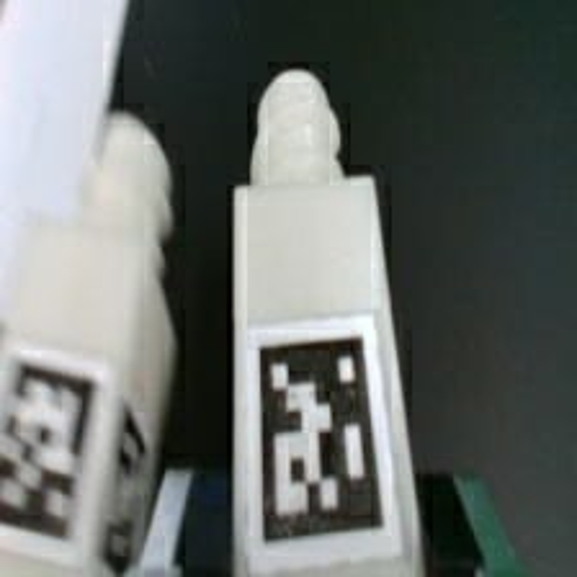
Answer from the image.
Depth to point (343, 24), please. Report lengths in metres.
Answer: 0.185 metres
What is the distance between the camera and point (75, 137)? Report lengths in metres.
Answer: 0.159 metres
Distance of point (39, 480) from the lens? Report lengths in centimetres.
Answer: 8.7 centimetres
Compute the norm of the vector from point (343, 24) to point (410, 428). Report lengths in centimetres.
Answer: 10.9 centimetres
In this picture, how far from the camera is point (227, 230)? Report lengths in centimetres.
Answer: 14.7 centimetres
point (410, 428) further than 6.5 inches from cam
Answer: no
